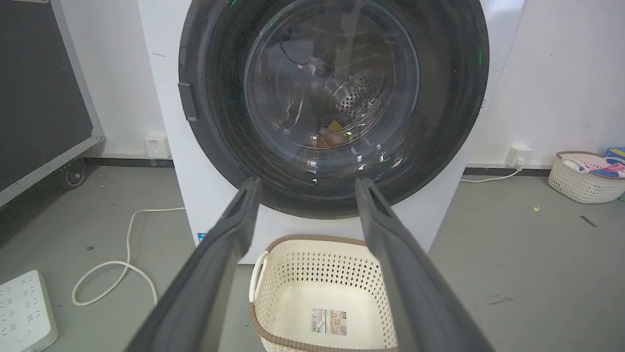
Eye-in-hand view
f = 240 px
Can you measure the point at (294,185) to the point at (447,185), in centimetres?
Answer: 33.6 centimetres
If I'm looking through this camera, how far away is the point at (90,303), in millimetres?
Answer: 556 millimetres
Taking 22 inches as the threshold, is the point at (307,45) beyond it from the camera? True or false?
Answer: false
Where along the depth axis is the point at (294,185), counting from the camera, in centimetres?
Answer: 47.0 centimetres
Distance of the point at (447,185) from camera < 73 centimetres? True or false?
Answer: true
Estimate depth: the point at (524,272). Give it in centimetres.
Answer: 68.2 centimetres
